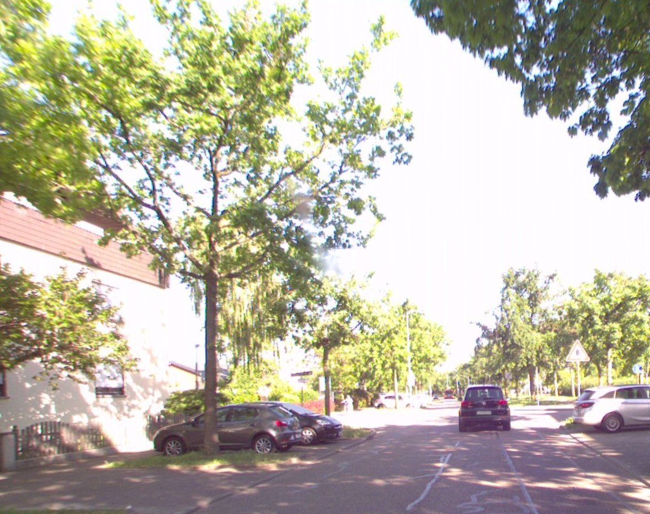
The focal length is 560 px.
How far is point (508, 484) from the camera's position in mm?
7987

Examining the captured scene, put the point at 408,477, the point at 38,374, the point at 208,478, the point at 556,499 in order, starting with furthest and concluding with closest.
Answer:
the point at 38,374 → the point at 208,478 → the point at 408,477 → the point at 556,499

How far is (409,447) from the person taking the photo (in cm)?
1475

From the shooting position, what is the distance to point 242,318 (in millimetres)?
26461

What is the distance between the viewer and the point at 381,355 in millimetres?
46695

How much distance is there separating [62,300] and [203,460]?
5.81 m

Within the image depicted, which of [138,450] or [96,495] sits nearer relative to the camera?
[96,495]

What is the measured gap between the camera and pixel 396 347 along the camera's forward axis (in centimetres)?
4587

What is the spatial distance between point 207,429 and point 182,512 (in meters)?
5.68

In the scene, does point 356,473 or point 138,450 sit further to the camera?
point 138,450

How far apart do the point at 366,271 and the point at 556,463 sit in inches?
578

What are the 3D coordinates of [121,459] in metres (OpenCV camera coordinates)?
(-5.26, 5.37, 16.36)

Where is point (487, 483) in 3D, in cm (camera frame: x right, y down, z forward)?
(246, 343, 811)

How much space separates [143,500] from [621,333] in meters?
17.1

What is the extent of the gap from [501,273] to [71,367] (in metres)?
37.0

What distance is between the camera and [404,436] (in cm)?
1917

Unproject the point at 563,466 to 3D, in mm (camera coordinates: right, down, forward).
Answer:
(4385, 3774, 9449)

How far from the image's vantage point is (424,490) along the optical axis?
7.97m

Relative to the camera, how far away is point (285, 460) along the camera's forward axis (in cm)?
1345

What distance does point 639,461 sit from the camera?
29.8 ft

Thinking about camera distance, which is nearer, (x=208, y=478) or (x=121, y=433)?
(x=208, y=478)

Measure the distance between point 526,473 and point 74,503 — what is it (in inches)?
285

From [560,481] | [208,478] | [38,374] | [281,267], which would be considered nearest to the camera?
[560,481]
